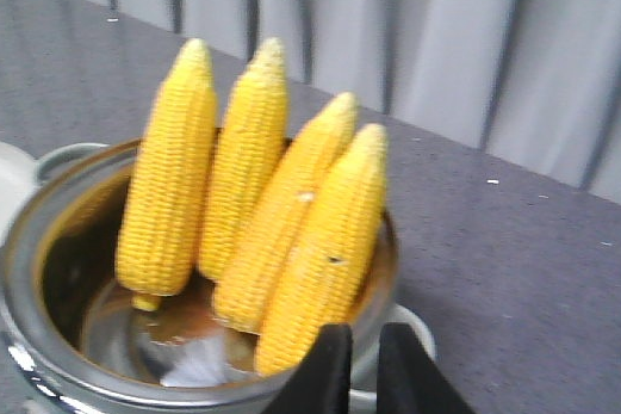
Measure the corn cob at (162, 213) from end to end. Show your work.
Real size: about 19.2 cm
Opposite edges: (146, 310), (191, 39)
Size in the image = sqrt((191 - 146)^2 + (310 - 39)^2) = 275 px
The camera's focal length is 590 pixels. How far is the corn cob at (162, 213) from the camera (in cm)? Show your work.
Depth = focal length * real size / size in the image = 590 * 19.2 / 275 = 41.2 cm
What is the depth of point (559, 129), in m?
0.661
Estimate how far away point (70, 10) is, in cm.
88.6
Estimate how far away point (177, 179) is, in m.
0.400
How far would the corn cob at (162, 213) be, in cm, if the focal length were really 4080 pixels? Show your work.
Depth = focal length * real size / size in the image = 4080 * 19.2 / 275 = 284.9 cm
